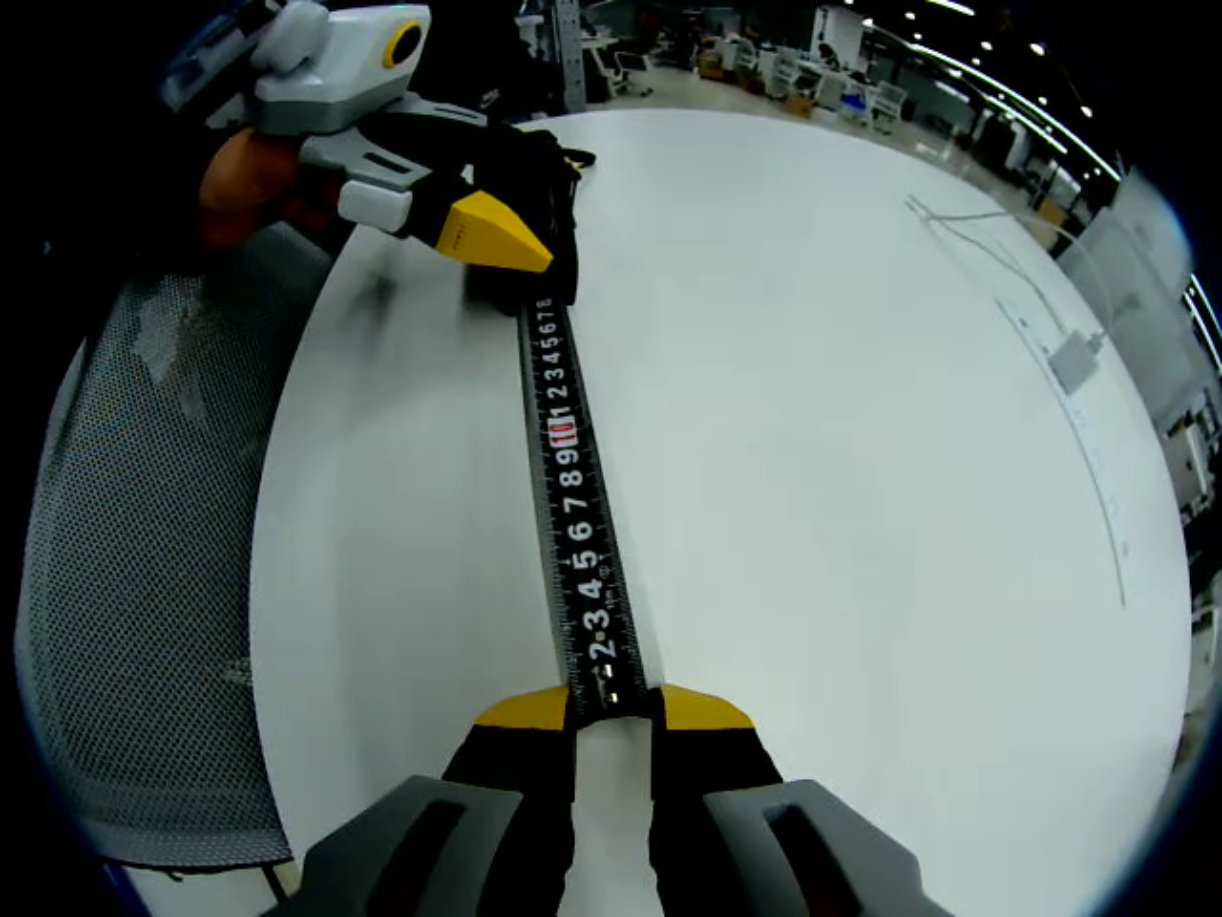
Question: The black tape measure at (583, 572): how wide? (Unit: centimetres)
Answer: Close to 2.3 cm.

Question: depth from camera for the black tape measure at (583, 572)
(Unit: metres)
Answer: That's 0.119 m.

